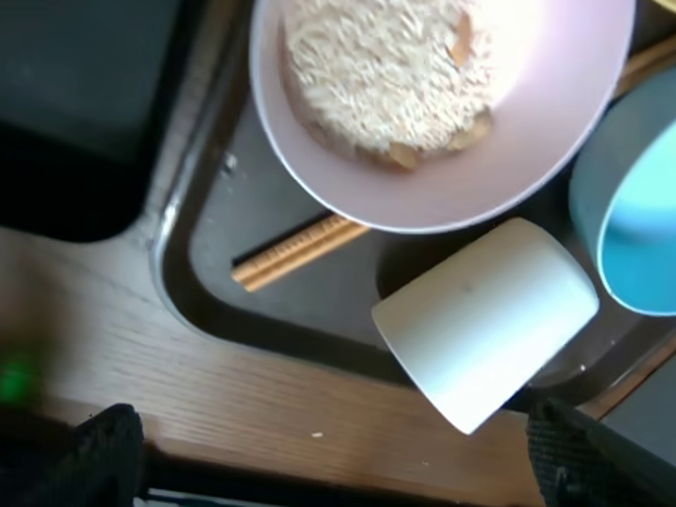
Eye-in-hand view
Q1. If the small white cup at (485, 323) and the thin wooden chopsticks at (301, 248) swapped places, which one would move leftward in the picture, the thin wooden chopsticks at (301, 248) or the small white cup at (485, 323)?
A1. the small white cup

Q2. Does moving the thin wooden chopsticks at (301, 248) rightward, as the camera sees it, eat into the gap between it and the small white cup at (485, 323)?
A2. yes

